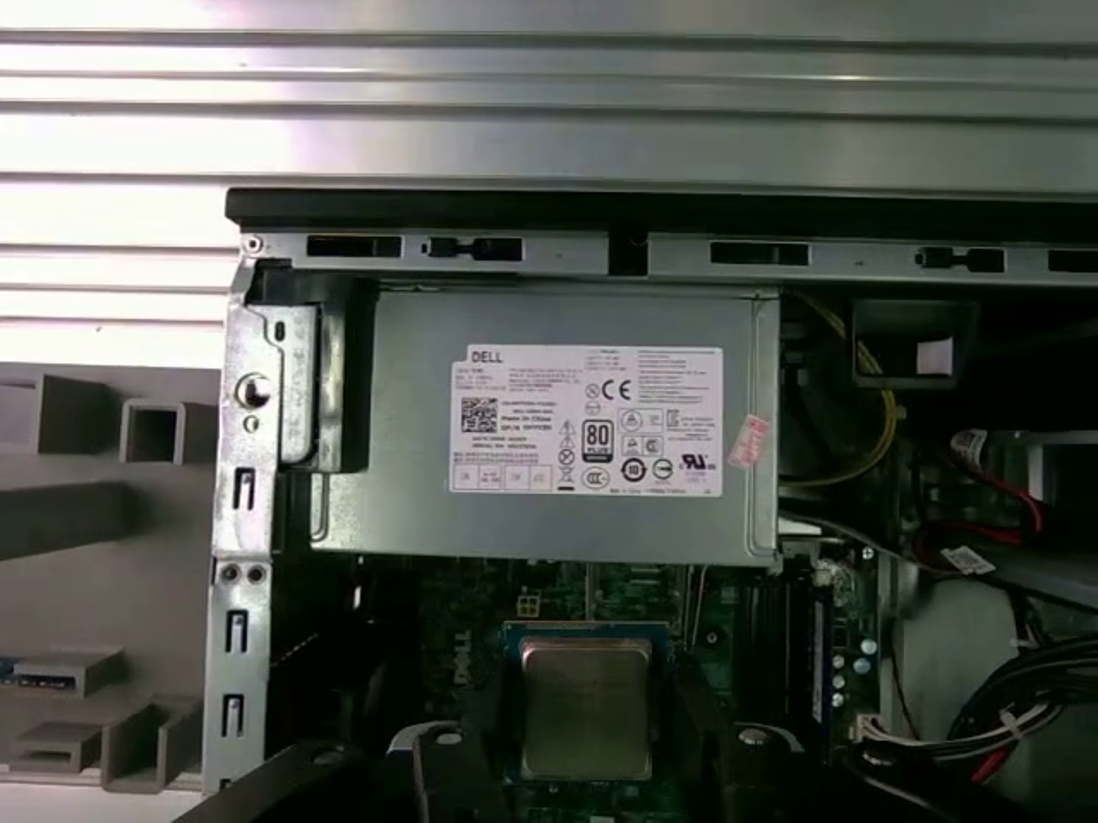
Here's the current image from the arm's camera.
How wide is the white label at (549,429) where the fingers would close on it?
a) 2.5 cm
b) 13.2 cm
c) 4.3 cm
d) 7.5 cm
c
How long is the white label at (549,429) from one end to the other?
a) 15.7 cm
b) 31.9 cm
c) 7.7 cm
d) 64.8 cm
c
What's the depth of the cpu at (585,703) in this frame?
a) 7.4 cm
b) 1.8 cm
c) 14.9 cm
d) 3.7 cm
c
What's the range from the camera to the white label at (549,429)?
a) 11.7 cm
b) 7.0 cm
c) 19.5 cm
c
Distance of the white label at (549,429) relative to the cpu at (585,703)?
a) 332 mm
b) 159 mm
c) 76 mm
c
